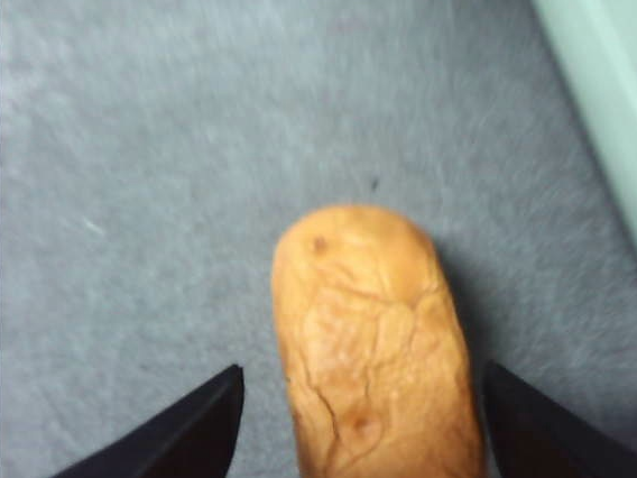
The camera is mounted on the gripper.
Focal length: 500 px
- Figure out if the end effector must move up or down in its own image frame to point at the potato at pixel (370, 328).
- up
